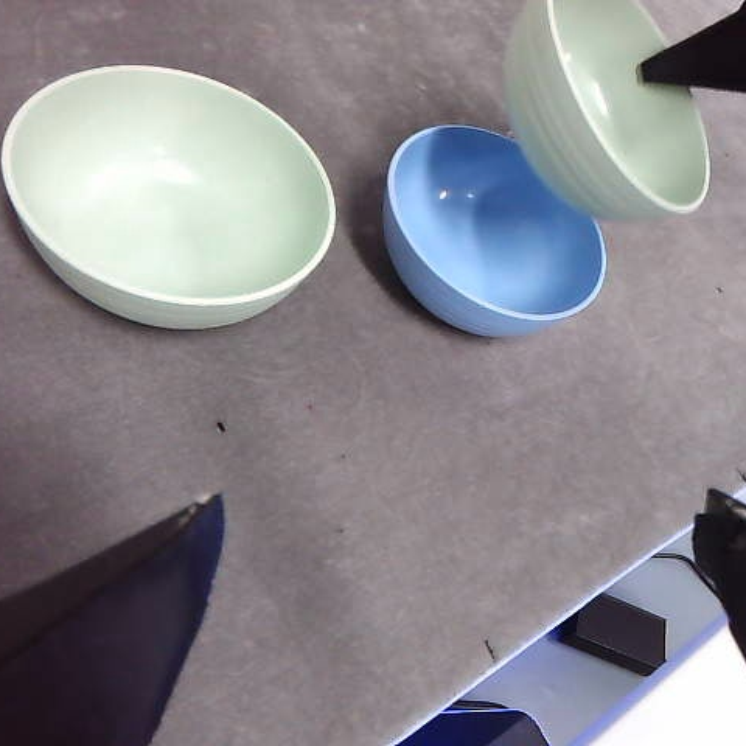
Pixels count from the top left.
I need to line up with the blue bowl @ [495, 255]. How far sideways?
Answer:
Right by 2.0 centimeters
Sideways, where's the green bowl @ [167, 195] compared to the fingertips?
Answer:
Left by 15.3 centimeters
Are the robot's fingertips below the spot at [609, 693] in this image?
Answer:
No
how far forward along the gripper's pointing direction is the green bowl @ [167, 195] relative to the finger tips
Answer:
26.0 centimeters
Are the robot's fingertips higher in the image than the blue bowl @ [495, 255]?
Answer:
No
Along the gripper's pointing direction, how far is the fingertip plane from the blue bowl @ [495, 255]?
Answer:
33.7 centimeters
